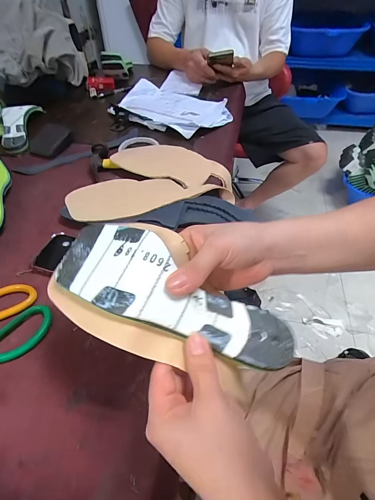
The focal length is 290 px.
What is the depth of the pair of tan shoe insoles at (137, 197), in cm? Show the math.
Edges: (65, 197), (230, 174)
Real span ≈ 34.1 cm
Apparent span = sqrt((230 - 65)^2 + (197 - 174)^2) = 167 px
Depth = focal length * real span / apparent span = 290 * 34.1 / 167 = 59.2 cm
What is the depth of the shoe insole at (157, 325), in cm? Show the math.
Edges: (67, 251), (290, 362)
Real span ≈ 22.9 cm
Apparent span = sqrt((290 - 67)^2 + (362 - 251)^2) = 249 px
Depth = focal length * real span / apparent span = 290 * 22.9 / 249 = 26.7 cm
